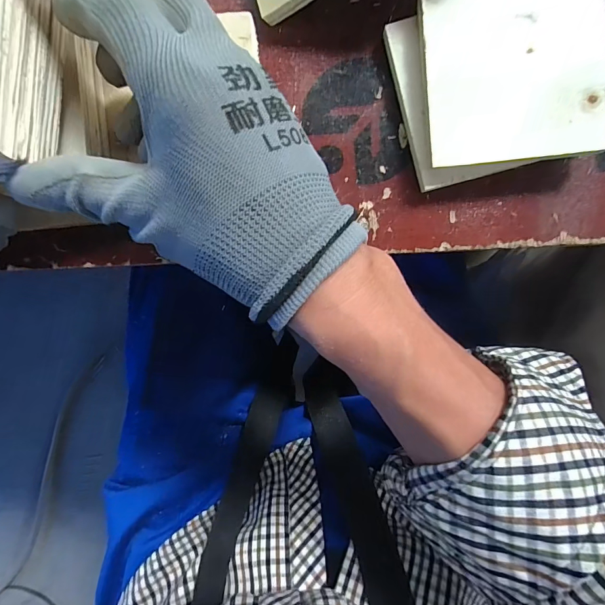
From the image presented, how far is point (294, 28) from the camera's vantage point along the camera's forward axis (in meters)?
0.208

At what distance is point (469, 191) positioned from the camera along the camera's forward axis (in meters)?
0.211

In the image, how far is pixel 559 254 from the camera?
53.0 cm

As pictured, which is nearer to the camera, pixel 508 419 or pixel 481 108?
pixel 508 419

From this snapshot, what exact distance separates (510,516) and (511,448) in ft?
0.090

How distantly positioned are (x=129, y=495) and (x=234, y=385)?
0.425ft

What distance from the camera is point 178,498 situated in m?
0.334

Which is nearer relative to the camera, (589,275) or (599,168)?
(599,168)

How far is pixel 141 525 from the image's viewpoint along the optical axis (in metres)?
0.333

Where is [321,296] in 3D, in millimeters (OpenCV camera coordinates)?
(7, -3, 146)

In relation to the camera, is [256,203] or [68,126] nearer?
[256,203]

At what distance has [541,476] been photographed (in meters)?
0.151

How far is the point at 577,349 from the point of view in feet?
1.418

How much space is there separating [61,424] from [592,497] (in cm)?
109.2

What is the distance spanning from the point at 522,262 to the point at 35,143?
2.160ft

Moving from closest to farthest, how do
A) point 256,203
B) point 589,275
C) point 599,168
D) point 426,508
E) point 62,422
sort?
1. point 256,203
2. point 426,508
3. point 599,168
4. point 589,275
5. point 62,422

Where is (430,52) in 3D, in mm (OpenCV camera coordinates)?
(65, -128, 185)

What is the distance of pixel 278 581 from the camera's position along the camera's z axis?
25.8 centimetres

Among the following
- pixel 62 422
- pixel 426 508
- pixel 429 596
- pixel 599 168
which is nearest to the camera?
pixel 426 508

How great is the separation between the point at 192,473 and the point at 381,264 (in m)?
0.273

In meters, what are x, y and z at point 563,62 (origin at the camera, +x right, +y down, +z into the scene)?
(0.130, -0.121, 0.181)

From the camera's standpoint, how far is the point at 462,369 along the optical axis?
0.539 ft

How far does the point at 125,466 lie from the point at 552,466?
1.140 ft
